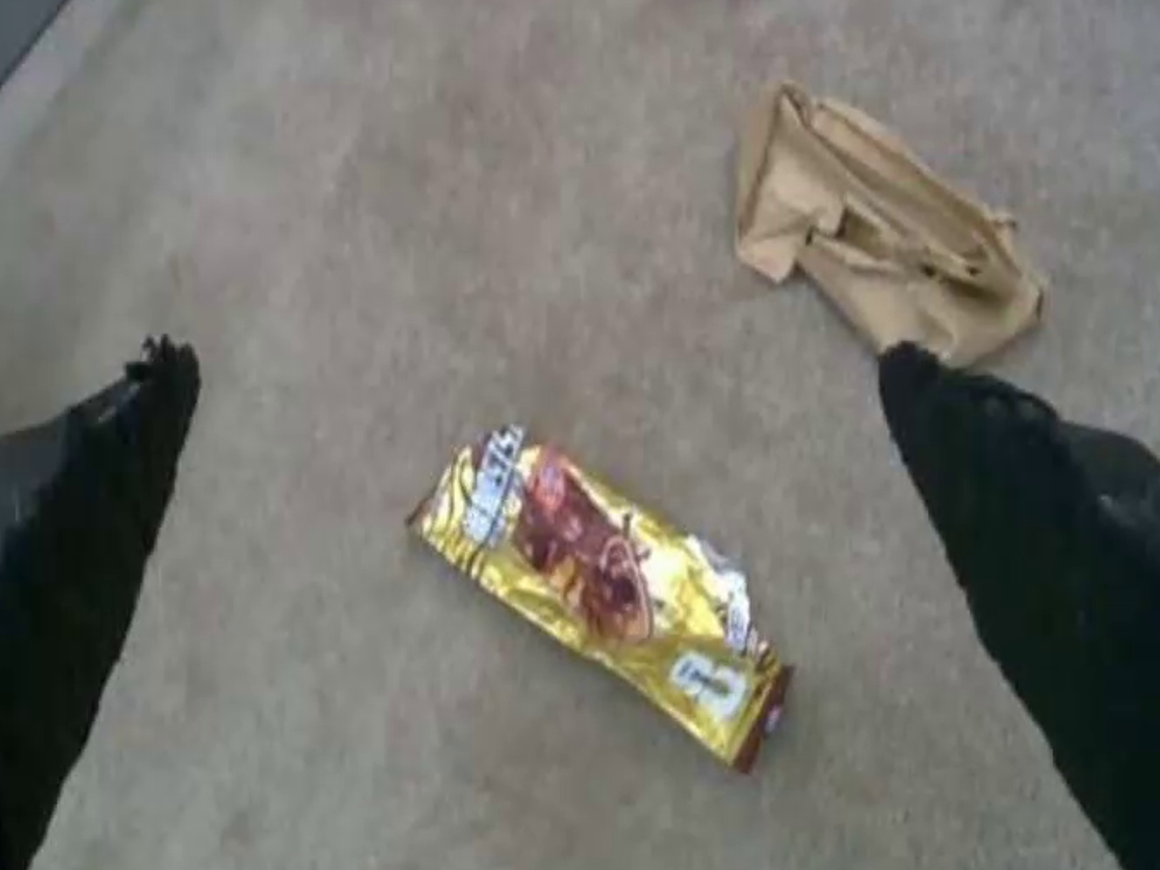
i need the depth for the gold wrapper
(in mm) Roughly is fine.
414
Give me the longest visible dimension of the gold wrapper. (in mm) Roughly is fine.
188
